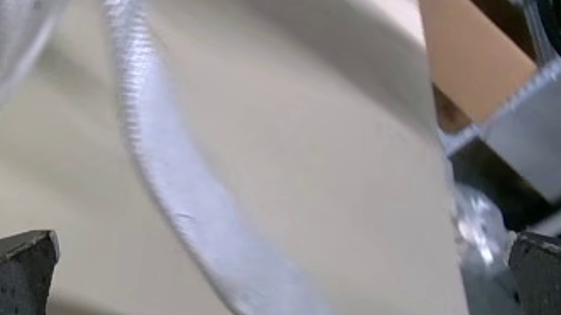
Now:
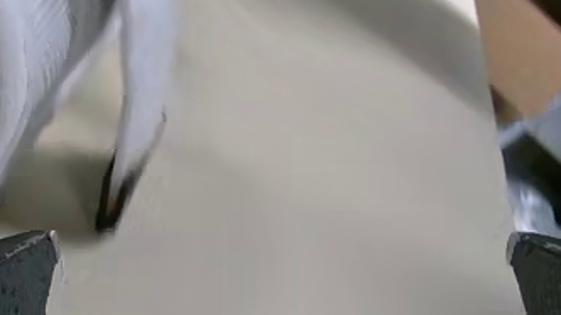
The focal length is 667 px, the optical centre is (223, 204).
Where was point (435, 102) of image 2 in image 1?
[381, 134]
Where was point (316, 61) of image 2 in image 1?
[253, 95]
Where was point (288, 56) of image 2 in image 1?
[221, 92]
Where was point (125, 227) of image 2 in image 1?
hidden
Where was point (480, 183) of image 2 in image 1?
[427, 221]
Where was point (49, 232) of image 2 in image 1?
on the gripper
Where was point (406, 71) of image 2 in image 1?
[351, 101]
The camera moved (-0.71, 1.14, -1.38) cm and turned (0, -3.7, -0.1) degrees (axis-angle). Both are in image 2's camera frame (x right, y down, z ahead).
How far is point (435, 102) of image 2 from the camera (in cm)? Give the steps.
In image 1: (381, 134)
Lens distortion: small
Without the rotation = (381, 134) rotated by (0, 3.7, 0.1) degrees = (427, 133)
Parallax in y = 133 − 102 = 31 px
Pixels from centre = 133 − 204 = -71 px
Depth = (focal length × move down − pixels from centre × move ahead) / parallax = (667 × 1.14 − (-71) × (-1.38)) / 31 = (760.38 − 97.98) / 31 = 662.4 / 31 = 21.4 cm
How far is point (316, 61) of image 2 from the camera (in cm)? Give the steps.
In image 1: (253, 95)
Lens distortion: small
Without the rotation = (253, 95) rotated by (0, 3.7, 0.1) degrees = (297, 95)
Parallax in y = 95 − 61 = 34 px
Pixels from centre = 95 − 204 = -109 px
Depth = (focal length × move down − pixels from centre × move ahead) / parallax = (667 × 1.14 − (-109) × (-1.38)) / 34 = (760.38 − 150.42) / 34 = 609.96 / 34 = 17.9 cm
